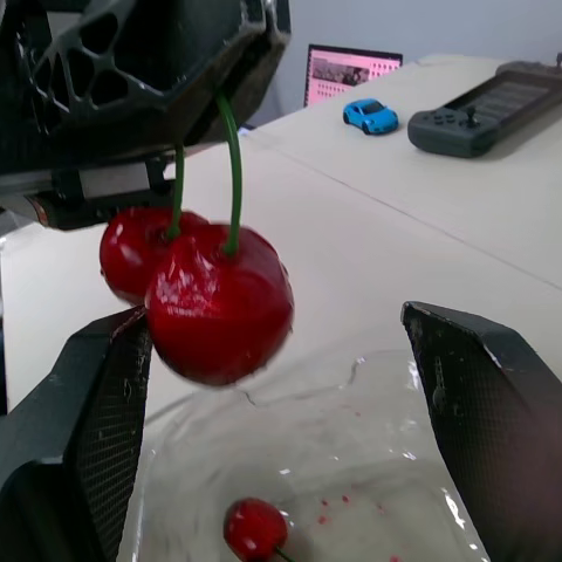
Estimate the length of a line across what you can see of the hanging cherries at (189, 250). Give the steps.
Physical size: about 3.3 cm
Opposite edges: (106, 279), (250, 230)
Apparent size = sqrt((250 - 106)^2 + (279 - 230)^2) = 152 px
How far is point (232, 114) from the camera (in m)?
0.070
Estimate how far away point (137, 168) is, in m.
0.113
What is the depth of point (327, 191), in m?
0.510
